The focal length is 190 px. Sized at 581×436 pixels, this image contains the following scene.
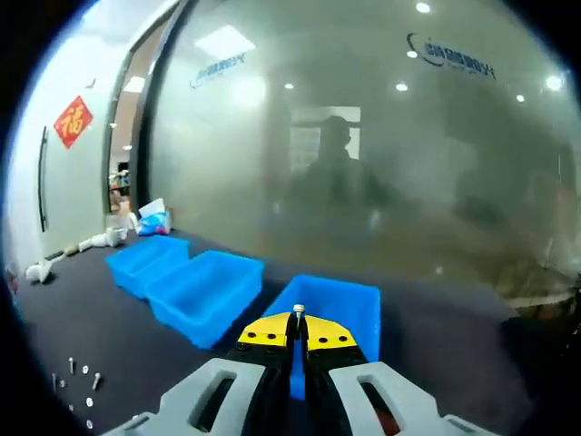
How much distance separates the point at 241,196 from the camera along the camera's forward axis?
45.5 centimetres

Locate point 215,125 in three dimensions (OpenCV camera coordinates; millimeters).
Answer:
(-229, -267, 437)

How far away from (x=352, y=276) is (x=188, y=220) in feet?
1.725

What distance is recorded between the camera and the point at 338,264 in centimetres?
40.5

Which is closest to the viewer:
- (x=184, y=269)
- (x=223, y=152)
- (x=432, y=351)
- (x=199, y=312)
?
(x=432, y=351)

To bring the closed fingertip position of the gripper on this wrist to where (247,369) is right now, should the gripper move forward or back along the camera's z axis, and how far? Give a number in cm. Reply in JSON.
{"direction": "back", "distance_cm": 7.4}

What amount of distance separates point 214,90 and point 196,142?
0.165 m

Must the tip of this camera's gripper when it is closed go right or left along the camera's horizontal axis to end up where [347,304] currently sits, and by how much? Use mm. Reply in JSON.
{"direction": "right", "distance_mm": 54}

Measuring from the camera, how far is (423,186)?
0.998ft

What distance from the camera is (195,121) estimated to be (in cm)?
46.1

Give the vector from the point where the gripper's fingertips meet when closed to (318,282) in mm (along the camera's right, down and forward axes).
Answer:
(14, 25, 129)

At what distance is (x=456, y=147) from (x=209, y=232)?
0.655 m

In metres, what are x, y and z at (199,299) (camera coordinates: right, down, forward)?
(-0.159, 0.119, 0.258)

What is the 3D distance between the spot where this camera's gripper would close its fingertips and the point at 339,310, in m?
0.144

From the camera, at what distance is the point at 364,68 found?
0.281m

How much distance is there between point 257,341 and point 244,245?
16.93 inches

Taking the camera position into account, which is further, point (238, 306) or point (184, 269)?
point (184, 269)

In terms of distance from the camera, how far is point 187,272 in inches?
10.36

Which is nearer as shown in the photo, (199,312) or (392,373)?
(392,373)

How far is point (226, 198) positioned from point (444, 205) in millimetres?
505

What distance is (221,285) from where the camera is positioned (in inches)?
12.20

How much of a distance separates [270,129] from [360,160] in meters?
0.208

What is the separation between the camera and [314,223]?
403 millimetres

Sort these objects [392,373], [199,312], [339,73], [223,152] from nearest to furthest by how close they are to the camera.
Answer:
[392,373]
[199,312]
[339,73]
[223,152]

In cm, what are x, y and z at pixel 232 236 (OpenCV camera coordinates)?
(-18.1, 3.4, 49.6)

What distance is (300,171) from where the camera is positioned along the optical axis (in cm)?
38.7

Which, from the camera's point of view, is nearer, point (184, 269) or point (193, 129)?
point (184, 269)
